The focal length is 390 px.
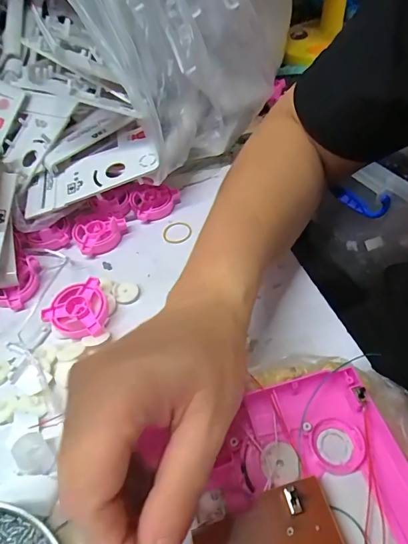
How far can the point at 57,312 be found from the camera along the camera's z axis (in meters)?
0.331

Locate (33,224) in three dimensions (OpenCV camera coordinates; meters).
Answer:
(-0.167, -0.047, 0.377)

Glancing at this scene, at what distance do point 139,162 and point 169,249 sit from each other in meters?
0.092

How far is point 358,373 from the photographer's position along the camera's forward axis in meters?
0.250

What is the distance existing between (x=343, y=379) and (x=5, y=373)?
0.258 meters

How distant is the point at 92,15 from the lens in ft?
1.075

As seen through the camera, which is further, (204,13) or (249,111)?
(249,111)

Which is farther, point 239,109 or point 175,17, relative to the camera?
point 239,109

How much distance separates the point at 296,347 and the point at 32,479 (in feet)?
0.673

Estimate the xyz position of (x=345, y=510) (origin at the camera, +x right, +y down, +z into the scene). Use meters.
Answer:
(0.077, 0.130, 0.210)

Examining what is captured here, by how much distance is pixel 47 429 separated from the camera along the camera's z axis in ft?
0.922

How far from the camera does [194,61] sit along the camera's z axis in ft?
1.275

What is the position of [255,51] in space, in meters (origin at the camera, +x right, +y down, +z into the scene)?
(0.061, -0.261, 0.457)

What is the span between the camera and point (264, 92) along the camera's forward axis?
0.484 metres

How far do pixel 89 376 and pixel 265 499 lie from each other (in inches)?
4.92

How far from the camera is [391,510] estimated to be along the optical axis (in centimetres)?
20.8

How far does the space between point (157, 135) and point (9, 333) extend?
232mm

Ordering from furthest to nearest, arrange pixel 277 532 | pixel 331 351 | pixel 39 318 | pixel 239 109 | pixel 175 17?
1. pixel 239 109
2. pixel 175 17
3. pixel 39 318
4. pixel 331 351
5. pixel 277 532

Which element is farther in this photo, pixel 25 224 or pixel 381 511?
pixel 25 224

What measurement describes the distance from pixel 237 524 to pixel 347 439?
0.266ft

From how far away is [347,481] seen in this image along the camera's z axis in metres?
0.218

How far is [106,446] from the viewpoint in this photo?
142mm

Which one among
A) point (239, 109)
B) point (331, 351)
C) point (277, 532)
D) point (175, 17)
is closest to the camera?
point (277, 532)
